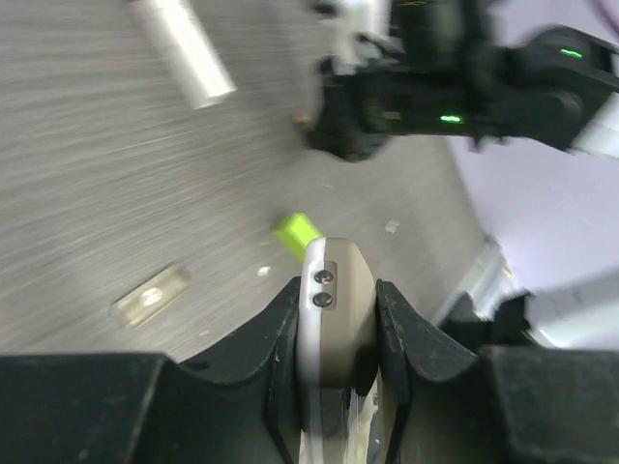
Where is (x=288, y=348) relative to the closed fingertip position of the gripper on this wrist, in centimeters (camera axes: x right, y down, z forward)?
(-1.5, 0.7, -5.6)

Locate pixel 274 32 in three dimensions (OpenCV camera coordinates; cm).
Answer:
(-4.0, -23.2, 48.8)

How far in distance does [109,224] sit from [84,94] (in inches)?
3.97

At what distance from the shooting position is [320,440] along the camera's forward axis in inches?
4.18

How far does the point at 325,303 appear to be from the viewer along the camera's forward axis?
4.22 inches

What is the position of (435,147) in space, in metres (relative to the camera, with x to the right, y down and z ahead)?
(0.223, -0.149, 0.719)

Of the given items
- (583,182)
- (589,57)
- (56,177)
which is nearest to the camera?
(589,57)

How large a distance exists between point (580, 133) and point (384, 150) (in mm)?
335

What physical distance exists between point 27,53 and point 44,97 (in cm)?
3.1

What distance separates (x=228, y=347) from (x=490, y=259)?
0.775m

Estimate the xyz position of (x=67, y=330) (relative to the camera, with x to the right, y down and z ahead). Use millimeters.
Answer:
(-157, 64, 285)

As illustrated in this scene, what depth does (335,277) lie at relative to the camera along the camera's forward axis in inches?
4.44

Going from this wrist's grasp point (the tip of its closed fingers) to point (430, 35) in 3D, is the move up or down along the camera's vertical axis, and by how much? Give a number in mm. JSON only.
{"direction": "up", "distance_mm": 153}

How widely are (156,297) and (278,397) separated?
0.272 m

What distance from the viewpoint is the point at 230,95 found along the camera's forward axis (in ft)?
1.389

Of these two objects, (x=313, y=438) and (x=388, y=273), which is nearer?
(x=313, y=438)

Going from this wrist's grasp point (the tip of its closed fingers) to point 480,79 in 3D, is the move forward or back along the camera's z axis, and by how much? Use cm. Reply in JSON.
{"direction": "forward", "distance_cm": 13.4}

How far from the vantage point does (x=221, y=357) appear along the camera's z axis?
0.079 meters

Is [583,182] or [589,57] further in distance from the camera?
[583,182]

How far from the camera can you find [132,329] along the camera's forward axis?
1.023ft

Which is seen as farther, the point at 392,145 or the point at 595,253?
the point at 595,253

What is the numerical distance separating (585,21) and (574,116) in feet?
1.587

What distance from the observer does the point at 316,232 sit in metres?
0.466

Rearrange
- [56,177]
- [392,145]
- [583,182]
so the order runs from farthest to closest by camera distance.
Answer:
[583,182] > [392,145] > [56,177]

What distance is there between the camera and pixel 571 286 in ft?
1.524

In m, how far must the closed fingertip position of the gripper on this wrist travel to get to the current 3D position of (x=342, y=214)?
0.358

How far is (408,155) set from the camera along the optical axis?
648mm
